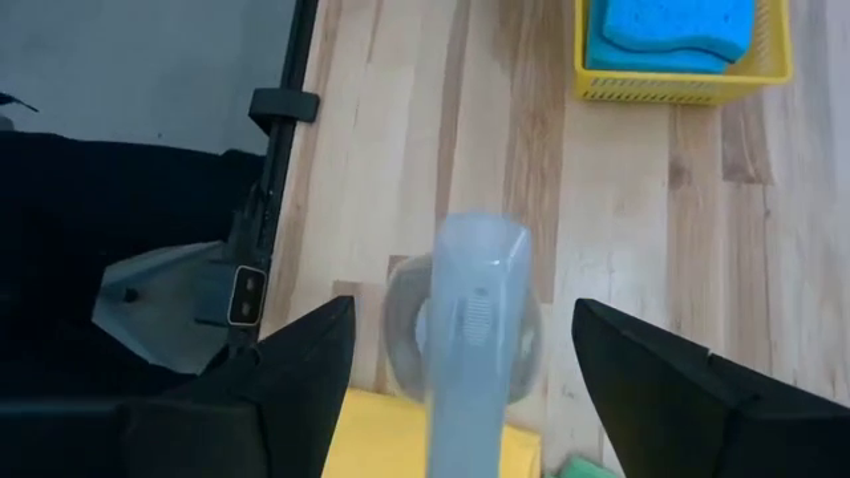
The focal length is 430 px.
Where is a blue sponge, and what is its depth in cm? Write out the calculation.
Position in the image: (651, 25)
Edge pixels: (603, 31), (752, 31)
Apparent span = 752 - 603 = 149 px
Physical span: about 10.4 cm
Distance from the camera = focal length * physical span / apparent span = 430 * 10.4 / 149 = 30.0 cm
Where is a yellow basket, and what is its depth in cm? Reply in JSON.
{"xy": [763, 68], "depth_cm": 32.0}
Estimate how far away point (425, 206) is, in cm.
35.8
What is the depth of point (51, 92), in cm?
131.8
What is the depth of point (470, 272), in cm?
9.9
